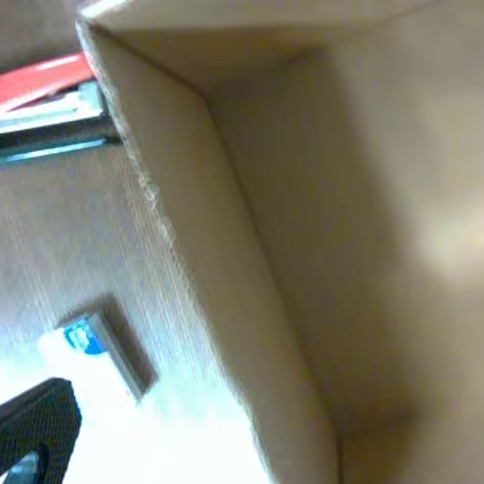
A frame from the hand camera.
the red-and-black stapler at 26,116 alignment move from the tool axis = Left 116 millimetres; up 42 millimetres.
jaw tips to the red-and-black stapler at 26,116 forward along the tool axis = 124 millimetres.
